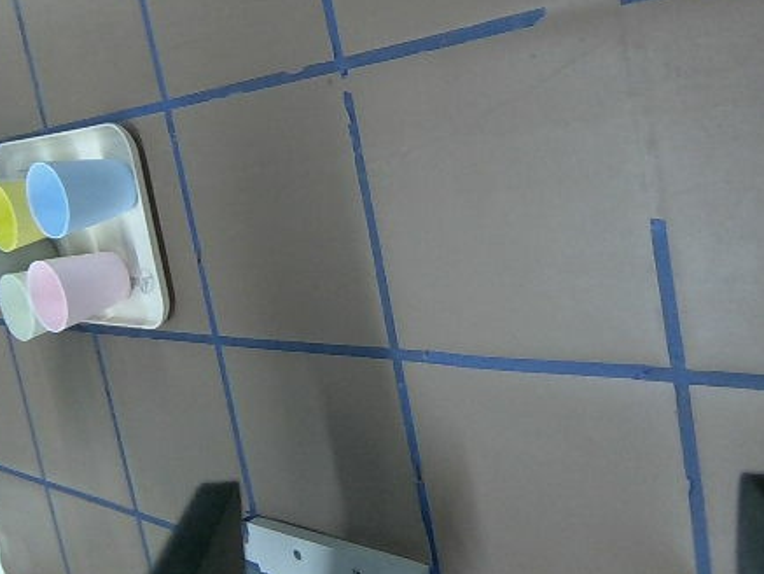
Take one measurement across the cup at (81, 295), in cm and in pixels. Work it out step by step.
Actual size ≈ 6.9 cm
Edge pixels: (73, 256), (86, 319)
Size in pixels = √((86 − 73)² + (319 − 256)²) = 64 px
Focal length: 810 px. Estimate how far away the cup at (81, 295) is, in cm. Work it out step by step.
Distance = focal length × actual size / size in pixels = 810 × 6.9 / 64 = 87.3 cm
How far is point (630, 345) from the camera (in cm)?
53.3
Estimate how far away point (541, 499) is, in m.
0.61
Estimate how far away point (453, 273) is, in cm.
61.2
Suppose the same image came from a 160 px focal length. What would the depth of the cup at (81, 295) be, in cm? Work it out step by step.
Distance = focal length × actual size / size in pixels = 160 × 6.9 / 64 = 17.2 cm
